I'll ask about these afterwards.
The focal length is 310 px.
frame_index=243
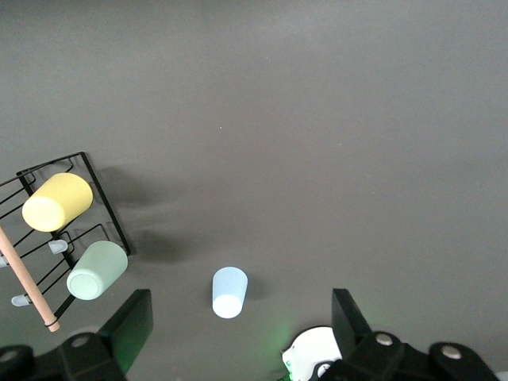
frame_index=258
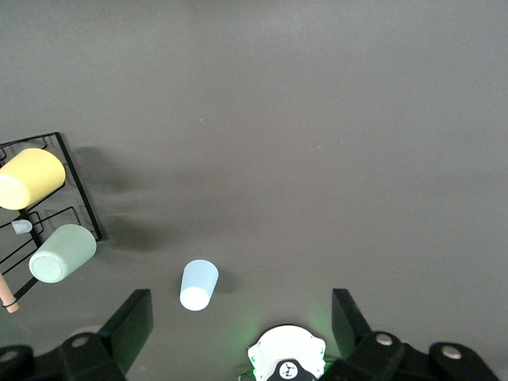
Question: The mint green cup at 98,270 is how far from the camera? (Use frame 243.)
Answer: 48.6 cm or so.

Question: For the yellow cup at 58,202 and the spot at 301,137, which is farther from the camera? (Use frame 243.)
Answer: The farther one is the spot at 301,137.

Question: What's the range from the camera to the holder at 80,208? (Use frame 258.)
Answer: It's about 61.2 cm away.

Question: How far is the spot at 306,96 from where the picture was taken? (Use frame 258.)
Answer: Approximately 54.2 cm.

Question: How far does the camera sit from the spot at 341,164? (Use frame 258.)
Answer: It's about 59.1 cm away.

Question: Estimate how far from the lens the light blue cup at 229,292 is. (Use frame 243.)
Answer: Approximately 59.0 cm.

